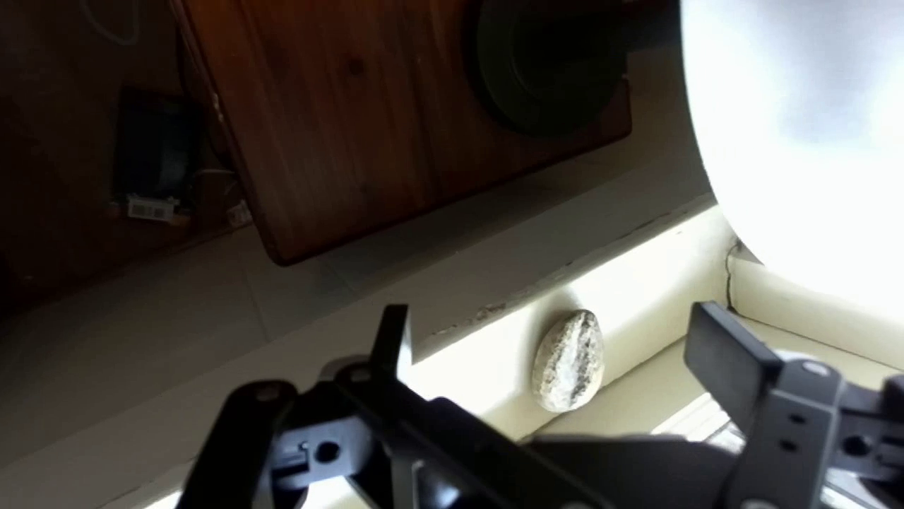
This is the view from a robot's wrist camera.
I want to know how far the white windowsill is from the camera. 281 mm.
More than 50 mm wide: is that true of the oval whitish-grey stone? (yes/no) No.
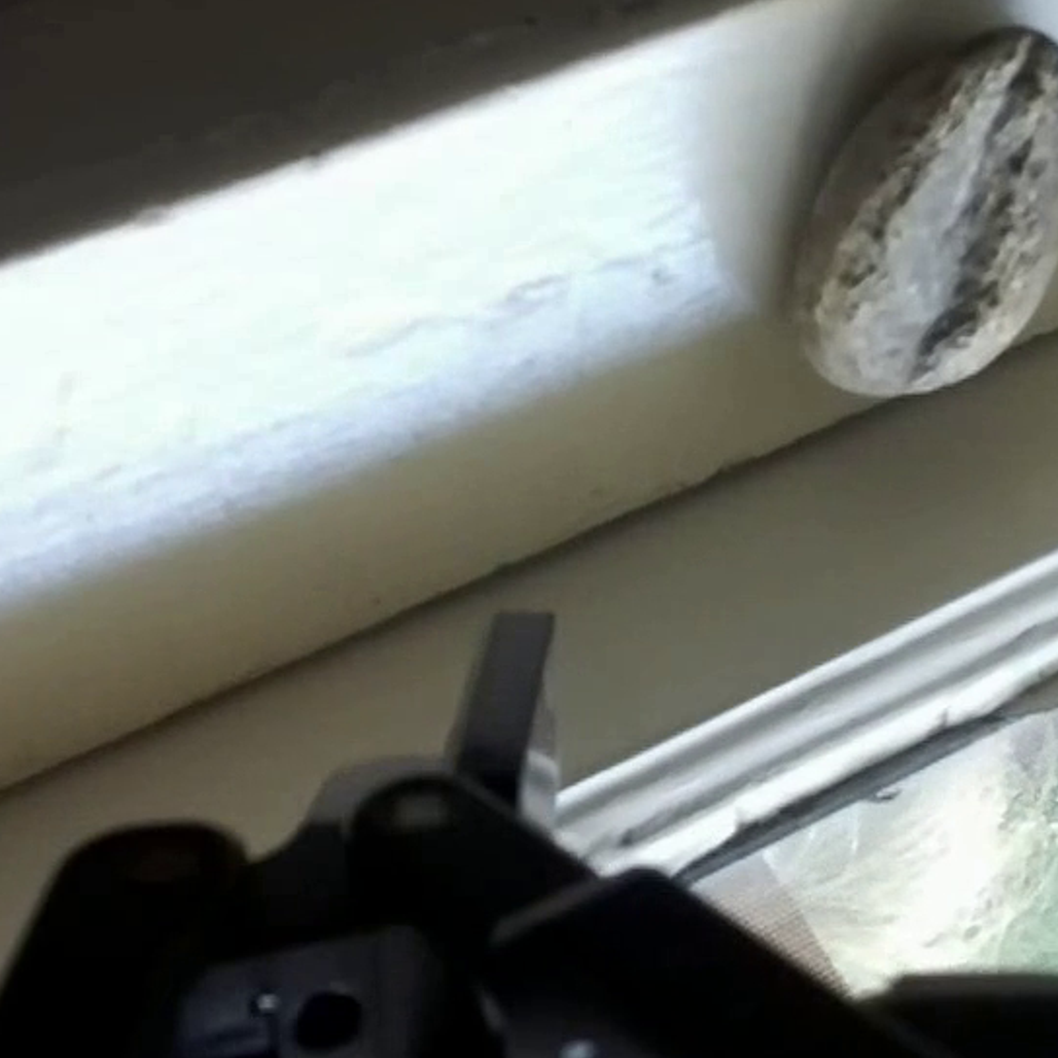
I want to know how far the mottled stone is from the camera. 203 mm.
More than 90 mm wide: is that true of the mottled stone? (yes/no) No.
